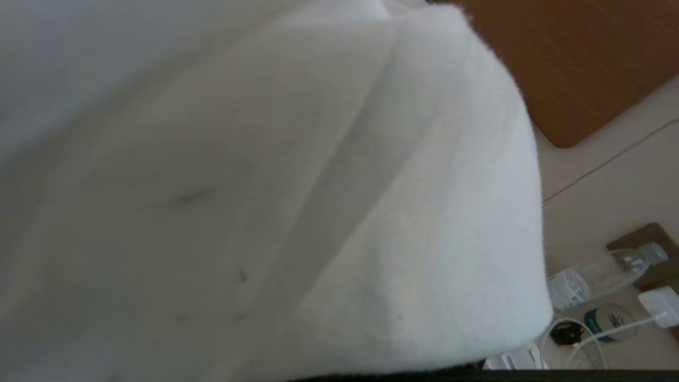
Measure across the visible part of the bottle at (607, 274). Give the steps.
Actual size ≈ 8.0 cm
Endpoints: (599, 254), (614, 291)
Size in pixels = √((614 − 599)² + (291 − 254)²) = 40 px
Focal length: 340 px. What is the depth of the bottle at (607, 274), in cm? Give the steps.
Depth = focal length × actual size ÷ size in pixels = 340 × 8.0 ÷ 40 = 68.0 cm
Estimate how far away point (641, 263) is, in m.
0.650
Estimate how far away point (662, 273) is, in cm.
65.3
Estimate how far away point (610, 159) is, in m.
0.710
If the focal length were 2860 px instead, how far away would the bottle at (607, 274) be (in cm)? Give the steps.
Depth = focal length × actual size ÷ size in pixels = 2860 × 8.0 ÷ 40 = 572.0 cm
